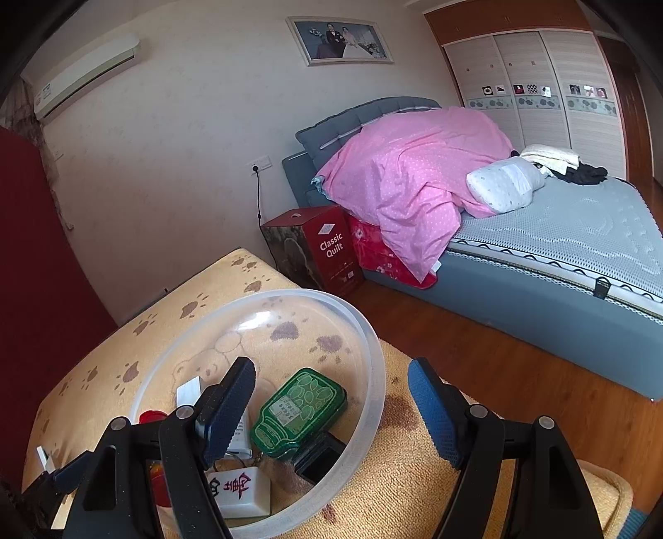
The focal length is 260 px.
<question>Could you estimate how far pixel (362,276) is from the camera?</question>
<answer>It's roughly 5.0 feet from the lens.</answer>
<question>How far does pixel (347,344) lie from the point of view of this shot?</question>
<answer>I'd say 0.7 feet.</answer>
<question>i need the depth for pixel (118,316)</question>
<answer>Somewhere near 4.1 feet.</answer>
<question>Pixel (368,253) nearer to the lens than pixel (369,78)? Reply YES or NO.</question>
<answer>YES</answer>
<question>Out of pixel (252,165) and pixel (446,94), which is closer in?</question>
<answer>Pixel (252,165), it seems.</answer>
